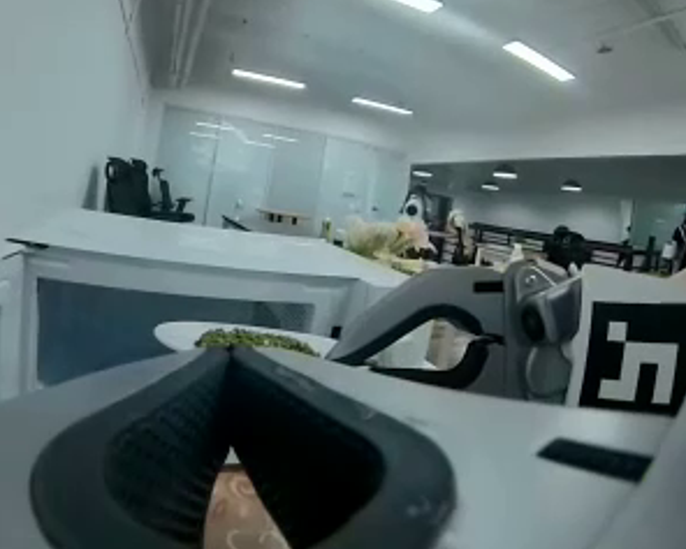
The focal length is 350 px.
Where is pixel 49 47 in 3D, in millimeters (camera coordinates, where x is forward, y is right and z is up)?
(676, -891, 696)

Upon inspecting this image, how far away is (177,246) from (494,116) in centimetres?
686.5

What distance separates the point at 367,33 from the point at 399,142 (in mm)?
1852

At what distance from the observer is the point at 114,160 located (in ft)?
5.70

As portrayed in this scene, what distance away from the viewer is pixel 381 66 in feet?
16.67

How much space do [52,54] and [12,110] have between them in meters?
0.34

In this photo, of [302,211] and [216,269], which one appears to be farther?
[302,211]

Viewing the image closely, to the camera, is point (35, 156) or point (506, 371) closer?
point (506, 371)

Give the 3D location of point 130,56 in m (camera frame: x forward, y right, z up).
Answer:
(2.063, -1.622, 1.725)

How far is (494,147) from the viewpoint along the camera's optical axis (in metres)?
5.87

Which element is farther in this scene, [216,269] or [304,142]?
[304,142]

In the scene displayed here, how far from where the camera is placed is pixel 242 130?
15.058 ft

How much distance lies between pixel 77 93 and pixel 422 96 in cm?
582.3

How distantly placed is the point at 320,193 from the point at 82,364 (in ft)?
16.76

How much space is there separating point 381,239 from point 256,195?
459.6 cm

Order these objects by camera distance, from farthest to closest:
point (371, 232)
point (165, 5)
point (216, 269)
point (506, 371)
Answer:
point (165, 5) > point (371, 232) > point (216, 269) > point (506, 371)

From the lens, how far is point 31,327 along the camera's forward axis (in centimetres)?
23.8

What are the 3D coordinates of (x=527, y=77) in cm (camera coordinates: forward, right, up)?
(489.3, 301.0, 275.7)

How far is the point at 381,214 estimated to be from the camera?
5.67 m

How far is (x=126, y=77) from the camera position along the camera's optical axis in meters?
2.10

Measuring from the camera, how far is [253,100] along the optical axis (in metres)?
4.54

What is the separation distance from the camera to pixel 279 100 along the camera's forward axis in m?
4.68

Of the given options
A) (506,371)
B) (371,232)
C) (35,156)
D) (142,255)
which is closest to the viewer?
(506,371)
